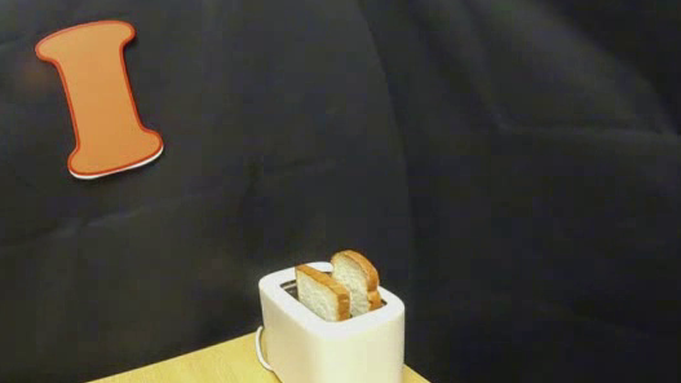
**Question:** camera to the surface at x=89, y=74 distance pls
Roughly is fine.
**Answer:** 562 mm

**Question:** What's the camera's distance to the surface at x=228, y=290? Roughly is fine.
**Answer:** 708 mm

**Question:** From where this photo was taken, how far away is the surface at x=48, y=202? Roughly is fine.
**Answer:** 537 mm

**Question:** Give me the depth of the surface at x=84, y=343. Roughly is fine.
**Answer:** 572 mm

